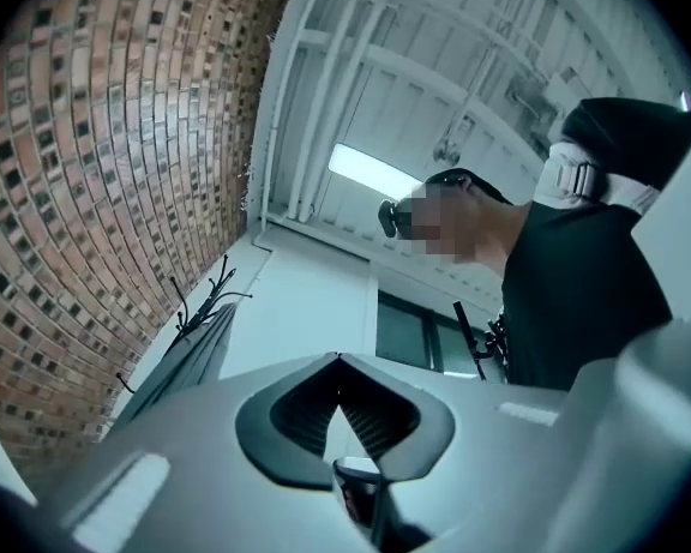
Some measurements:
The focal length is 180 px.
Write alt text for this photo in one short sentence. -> A low, wide-angle view from a gripper shows a person in a dark top and headgear beside a brick wall under a white ceiling.
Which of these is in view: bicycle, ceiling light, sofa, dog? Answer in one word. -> Light
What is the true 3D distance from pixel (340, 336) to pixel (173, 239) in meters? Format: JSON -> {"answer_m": 1.22}
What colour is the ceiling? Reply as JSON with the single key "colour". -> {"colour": "white"}
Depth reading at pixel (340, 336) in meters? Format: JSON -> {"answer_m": 1.30}
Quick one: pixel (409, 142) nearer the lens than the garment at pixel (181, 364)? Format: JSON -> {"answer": false}
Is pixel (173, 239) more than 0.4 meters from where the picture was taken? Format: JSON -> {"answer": true}
